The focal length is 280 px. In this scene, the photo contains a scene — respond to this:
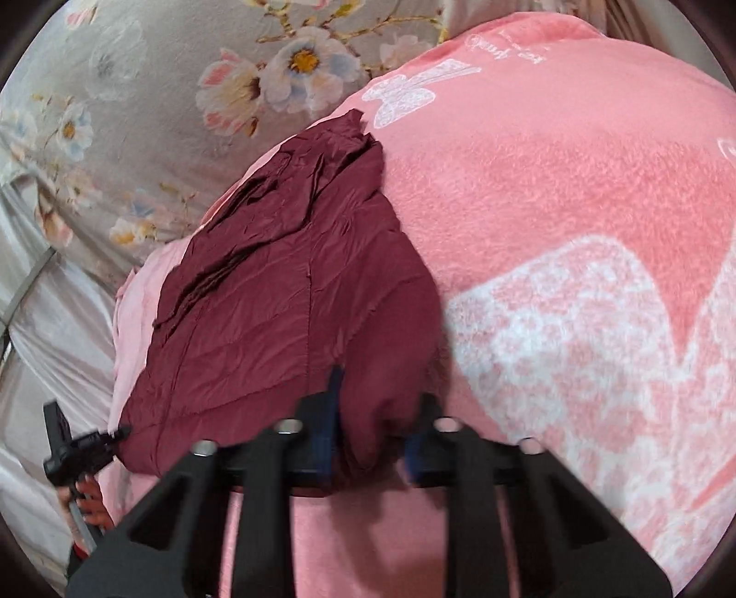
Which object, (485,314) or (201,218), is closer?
(485,314)

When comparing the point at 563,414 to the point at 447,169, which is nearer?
the point at 563,414

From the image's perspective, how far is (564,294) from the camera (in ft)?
0.335

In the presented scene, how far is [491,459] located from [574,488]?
27mm

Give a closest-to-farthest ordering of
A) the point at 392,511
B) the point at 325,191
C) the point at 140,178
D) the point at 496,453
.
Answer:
the point at 496,453 → the point at 392,511 → the point at 325,191 → the point at 140,178

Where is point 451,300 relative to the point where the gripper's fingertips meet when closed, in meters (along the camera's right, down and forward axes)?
(0.041, -0.035, 0.009)

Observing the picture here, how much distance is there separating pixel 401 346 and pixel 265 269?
180mm

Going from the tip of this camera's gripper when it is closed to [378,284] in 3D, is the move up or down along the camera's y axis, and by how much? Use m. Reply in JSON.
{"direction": "up", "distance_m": 0.043}

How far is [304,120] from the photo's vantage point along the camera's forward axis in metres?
0.561

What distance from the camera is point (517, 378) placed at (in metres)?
0.098

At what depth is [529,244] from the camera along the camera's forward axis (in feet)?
0.411

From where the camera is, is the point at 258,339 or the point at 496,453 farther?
the point at 258,339

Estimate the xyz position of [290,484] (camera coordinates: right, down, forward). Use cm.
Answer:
(-2.1, 5.0, 6.1)

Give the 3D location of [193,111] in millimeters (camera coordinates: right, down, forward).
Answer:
(-383, -410, 431)

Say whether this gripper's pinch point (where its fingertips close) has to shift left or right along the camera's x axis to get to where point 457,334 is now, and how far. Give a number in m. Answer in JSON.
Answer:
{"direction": "right", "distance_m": 0.040}

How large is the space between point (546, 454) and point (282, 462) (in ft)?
0.243

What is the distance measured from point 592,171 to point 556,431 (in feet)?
0.495

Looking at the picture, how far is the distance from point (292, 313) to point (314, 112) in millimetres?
577

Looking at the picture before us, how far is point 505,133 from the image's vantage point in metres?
0.190

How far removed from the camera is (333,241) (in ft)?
0.691

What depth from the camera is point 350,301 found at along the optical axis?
156 millimetres

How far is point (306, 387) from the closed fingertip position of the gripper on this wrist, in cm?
3.8

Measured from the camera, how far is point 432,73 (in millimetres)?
401

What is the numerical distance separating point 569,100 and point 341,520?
35.9 centimetres

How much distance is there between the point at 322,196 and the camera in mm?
269

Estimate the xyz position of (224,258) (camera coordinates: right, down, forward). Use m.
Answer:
(-0.162, -0.044, 0.289)

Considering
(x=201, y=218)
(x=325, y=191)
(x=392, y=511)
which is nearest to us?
(x=392, y=511)
